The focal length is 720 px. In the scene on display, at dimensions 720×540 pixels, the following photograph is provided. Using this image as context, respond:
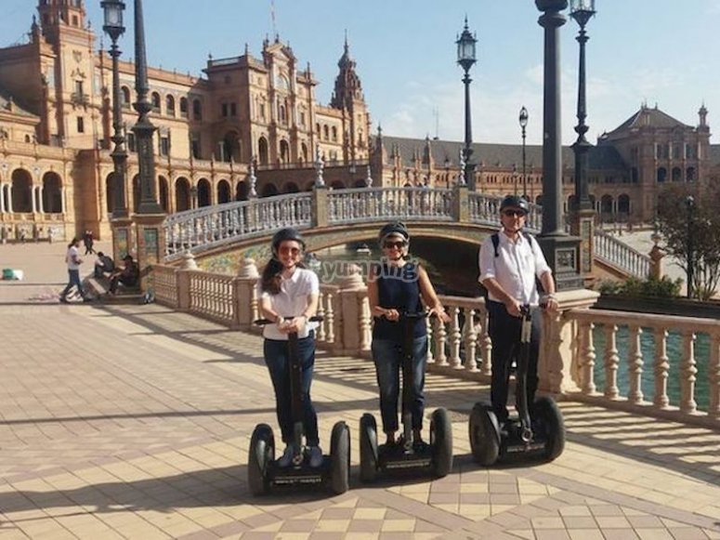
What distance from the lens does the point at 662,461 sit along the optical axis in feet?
18.1

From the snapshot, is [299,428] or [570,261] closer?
[299,428]

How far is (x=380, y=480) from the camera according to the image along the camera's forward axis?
17.0 feet

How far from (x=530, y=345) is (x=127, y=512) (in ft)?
9.99

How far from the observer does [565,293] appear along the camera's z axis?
767cm

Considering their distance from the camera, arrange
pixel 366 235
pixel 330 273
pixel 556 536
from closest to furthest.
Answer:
pixel 556 536
pixel 366 235
pixel 330 273

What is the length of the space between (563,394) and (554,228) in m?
1.95

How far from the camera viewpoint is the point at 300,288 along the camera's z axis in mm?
4863

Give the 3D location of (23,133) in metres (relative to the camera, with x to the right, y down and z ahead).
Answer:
(-30.03, -12.19, 63.91)

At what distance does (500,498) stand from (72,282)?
1549cm

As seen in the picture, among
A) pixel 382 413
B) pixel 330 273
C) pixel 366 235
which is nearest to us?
pixel 382 413

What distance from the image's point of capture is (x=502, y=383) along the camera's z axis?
536cm

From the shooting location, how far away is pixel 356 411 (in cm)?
718

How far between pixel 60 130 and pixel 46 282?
158 ft

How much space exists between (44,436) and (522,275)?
4584 millimetres

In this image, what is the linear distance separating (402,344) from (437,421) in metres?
0.63

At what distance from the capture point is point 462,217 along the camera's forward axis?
2455 cm

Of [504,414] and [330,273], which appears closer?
[504,414]

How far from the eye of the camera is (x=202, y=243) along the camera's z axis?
19969mm

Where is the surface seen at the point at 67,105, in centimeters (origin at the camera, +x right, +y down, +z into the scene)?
(-2737, -1538, 6694)

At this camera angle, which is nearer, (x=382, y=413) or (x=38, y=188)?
(x=382, y=413)

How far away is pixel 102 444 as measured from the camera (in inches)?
248

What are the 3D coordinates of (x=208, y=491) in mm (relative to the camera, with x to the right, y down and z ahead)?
(-1080, 1577, 5105)
